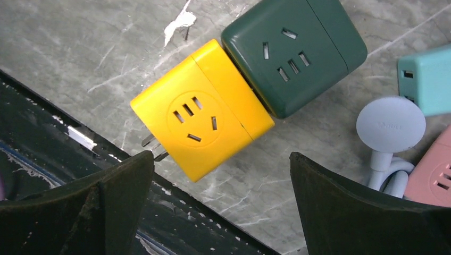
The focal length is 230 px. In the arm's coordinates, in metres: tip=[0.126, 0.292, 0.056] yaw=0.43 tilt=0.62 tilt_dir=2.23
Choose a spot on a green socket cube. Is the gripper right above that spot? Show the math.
Green socket cube: at (293, 43)
Going straight down, the gripper lands at: (220, 155)
Error right in the picture ≈ 0.039 m
Error up in the picture ≈ 0.067 m
Picture right, in the arm's axes = (cos(yaw), sin(yaw)) = (cos(0.43), sin(0.43)) = (0.909, 0.417)
Picture up, in the arm's axes = (-sin(yaw), cos(yaw)) = (-0.417, 0.909)
Move = error right × picture right + error up × picture up = 0.039 × (0.909, 0.417) + 0.067 × (-0.417, 0.909) = (0.008, 0.077) m
Goal = tip + move = (0.126, 0.292) + (0.008, 0.077) = (0.134, 0.369) m
Distance to move = √(0.008² + 0.077²) = 0.077 m
Lined up (within 0.02 m)? 0.077 ≥ 0.02, so no
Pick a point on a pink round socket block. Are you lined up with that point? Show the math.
Pink round socket block: at (428, 190)
Going straight down, the gripper lands at: (220, 155)
Error right in the picture ≈ 0.136 m
Error up in the picture ≈ -0.024 m
Picture right, in the arm's axes = (cos(yaw), sin(yaw)) = (cos(0.43), sin(0.43)) = (0.909, 0.417)
Picture up, in the arm's axes = (-sin(yaw), cos(yaw)) = (-0.417, 0.909)
Move = error right × picture right + error up × picture up = 0.136 × (0.909, 0.417) + (-0.024) × (-0.417, 0.909) = (0.134, 0.035) m
Goal = tip + move = (0.126, 0.292) + (0.134, 0.035) = (0.260, 0.327) m
Distance to move = √(0.134² + 0.035²) = 0.138 m
Lined up (within 0.02 m)? 0.138 ≥ 0.02, so no
